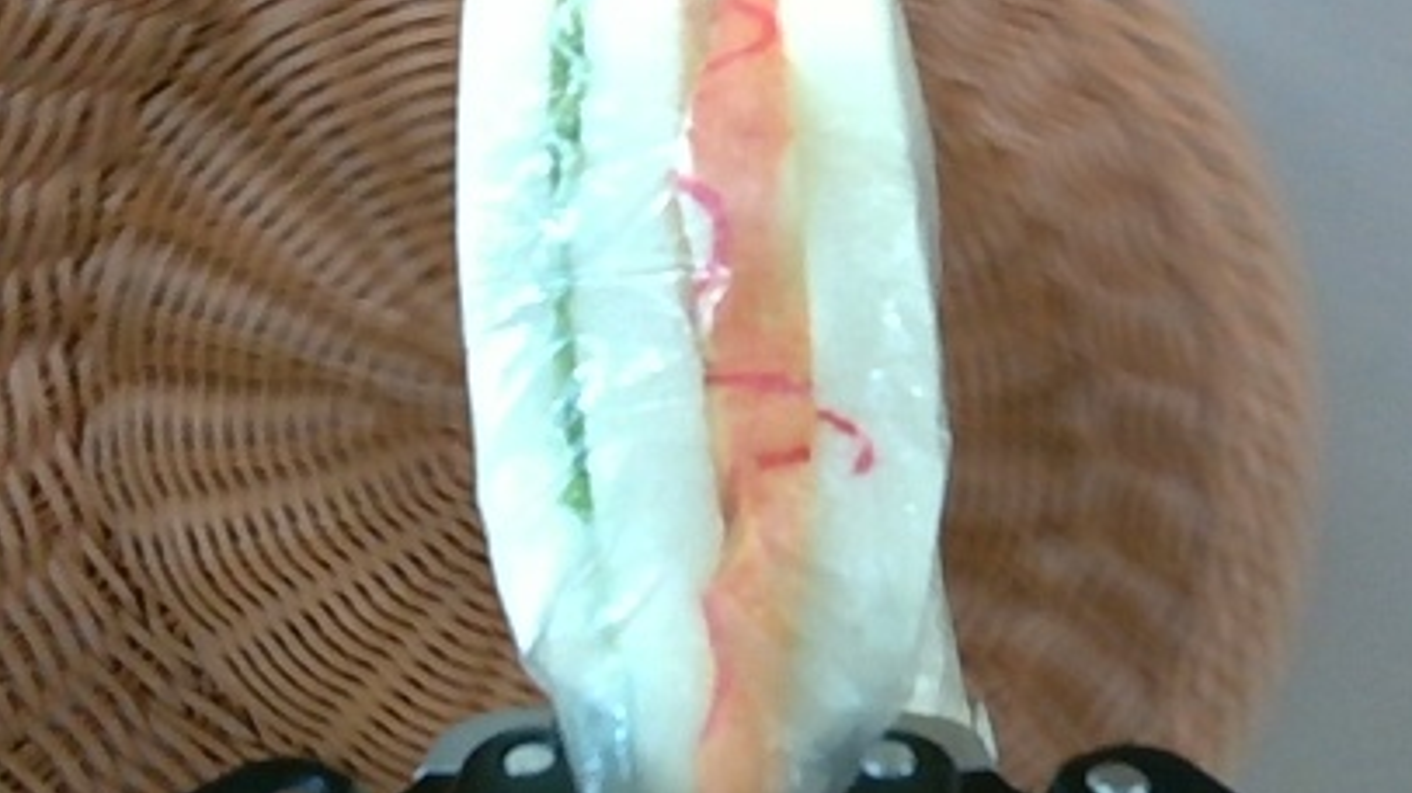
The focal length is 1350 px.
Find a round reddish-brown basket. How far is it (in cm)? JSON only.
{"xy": [116, 419], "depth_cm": 29.5}
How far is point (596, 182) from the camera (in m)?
0.125
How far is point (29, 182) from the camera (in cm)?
27.2
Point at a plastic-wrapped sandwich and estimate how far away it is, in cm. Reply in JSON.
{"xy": [697, 165], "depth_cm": 12.6}
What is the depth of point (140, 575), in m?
0.301
